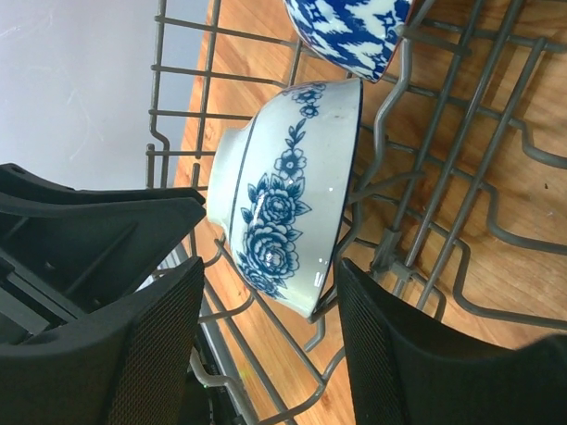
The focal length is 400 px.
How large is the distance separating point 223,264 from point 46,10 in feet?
1.021

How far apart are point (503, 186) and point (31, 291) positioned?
22.3cm

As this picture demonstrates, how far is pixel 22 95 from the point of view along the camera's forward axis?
0.441 meters

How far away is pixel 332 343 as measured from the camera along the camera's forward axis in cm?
27.7

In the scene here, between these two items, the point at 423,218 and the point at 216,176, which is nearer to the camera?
the point at 216,176

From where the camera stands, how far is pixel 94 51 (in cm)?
44.1

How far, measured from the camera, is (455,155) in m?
0.181

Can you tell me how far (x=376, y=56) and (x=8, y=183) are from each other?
0.214m

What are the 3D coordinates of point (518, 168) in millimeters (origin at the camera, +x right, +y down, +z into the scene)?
(97, -18, 163)

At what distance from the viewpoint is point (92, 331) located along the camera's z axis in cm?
7.7

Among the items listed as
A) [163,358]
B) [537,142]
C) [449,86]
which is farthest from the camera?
[449,86]

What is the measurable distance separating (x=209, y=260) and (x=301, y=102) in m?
0.280

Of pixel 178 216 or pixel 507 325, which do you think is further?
pixel 178 216

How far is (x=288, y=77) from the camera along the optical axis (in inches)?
11.61

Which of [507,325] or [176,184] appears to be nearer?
[507,325]

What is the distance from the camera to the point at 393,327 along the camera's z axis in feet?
0.268

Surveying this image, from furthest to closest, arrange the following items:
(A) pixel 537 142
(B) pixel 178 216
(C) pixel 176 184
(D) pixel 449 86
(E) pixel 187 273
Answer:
(C) pixel 176 184 > (B) pixel 178 216 > (D) pixel 449 86 > (A) pixel 537 142 > (E) pixel 187 273

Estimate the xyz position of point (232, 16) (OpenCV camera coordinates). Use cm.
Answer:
(-4.7, -18.0, 36.5)

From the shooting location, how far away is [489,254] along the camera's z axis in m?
0.176

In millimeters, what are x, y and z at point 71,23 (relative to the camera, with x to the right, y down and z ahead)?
(-220, -197, 413)

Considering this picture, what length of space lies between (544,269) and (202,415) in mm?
383

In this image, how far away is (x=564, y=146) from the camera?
148mm

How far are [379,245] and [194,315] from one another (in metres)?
0.121
